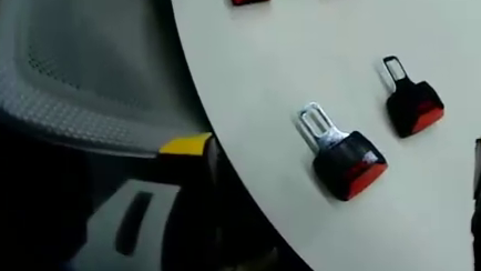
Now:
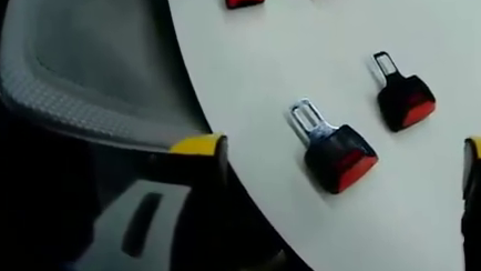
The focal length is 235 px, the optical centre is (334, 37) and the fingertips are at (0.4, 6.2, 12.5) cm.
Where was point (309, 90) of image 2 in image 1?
[316, 93]
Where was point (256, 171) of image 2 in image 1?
[262, 177]
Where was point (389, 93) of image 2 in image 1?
[398, 99]
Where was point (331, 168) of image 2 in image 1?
[341, 175]
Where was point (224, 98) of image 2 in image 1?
[228, 100]
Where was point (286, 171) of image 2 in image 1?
[294, 178]
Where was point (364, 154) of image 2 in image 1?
[374, 161]
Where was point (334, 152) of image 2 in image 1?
[343, 159]
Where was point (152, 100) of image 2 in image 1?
[152, 102]
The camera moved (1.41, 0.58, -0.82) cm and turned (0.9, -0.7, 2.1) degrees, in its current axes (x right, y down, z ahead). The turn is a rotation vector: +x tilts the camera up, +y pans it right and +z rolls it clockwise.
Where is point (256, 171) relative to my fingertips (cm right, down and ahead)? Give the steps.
In image 1: (262, 177)
Lens distortion: too large to triangulate
Estimated depth ~ 17.2 cm
Right of the camera ~ -6.8 cm
Down from the camera ~ 11.6 cm
Offset = (right, down, depth) - fingertips = (-6.8, 11.6, 17.2) - (0.4, 6.2, 12.5) = (-7.2, 5.4, 4.7) cm
Between the fingers? no
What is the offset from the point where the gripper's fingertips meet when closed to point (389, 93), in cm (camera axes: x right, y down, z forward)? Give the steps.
In image 1: (398, 99)
Lens distortion: too large to triangulate
Estimated depth ~ 22.4 cm
Right of the camera ~ 5.4 cm
Down from the camera ~ 5.6 cm
Offset = (right, down, depth) - fingertips = (5.4, 5.6, 22.4) - (0.4, 6.2, 12.5) = (5.0, -0.6, 9.9) cm
Between the fingers? no
